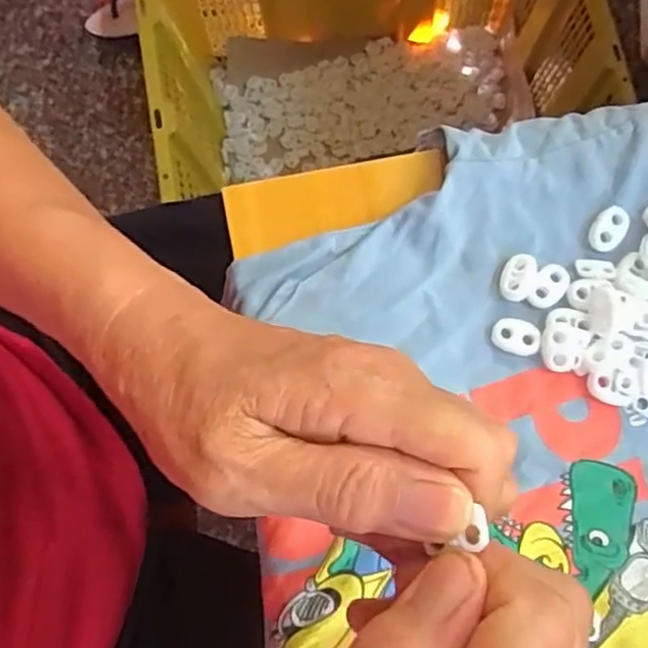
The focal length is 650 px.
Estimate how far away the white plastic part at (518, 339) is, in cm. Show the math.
Opposite edges: (490, 337), (540, 337)
Physical span ≈ 2.3 cm
Span in the image = 540 − 490 = 50 px
Distance from the camera = focal length × physical span / span in the image = 650 × 2.3 / 50 = 29.9 cm
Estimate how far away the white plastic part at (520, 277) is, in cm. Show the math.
Opposite edges: (519, 253), (519, 302)
Physical span ≈ 2.2 cm
Span in the image = 302 − 253 = 49 px
Distance from the camera = focal length × physical span / span in the image = 650 × 2.2 / 49 = 29.2 cm
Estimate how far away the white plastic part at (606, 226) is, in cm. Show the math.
Opposite edges: (623, 209), (594, 249)
Physical span ≈ 2.4 cm
Span in the image = √((623 − 594)² + (249 − 209)²) = 49 px
Distance from the camera = focal length × physical span / span in the image = 650 × 2.4 / 49 = 31.8 cm
